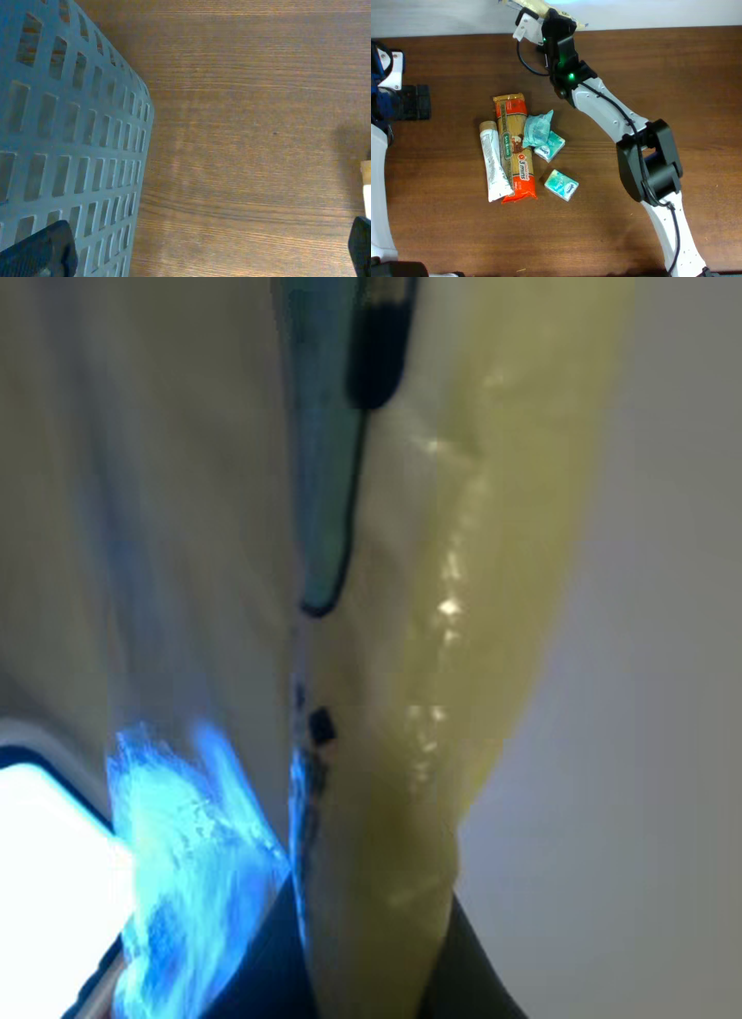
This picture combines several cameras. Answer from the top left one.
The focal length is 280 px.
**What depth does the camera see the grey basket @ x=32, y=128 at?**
about 16.6 cm

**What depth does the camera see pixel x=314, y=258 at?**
about 30.9 cm

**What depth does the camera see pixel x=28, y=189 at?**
about 17.0 cm

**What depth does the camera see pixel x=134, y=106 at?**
about 32.2 cm

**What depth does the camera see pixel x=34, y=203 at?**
about 17.6 cm

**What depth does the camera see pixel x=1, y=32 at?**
about 13.7 cm

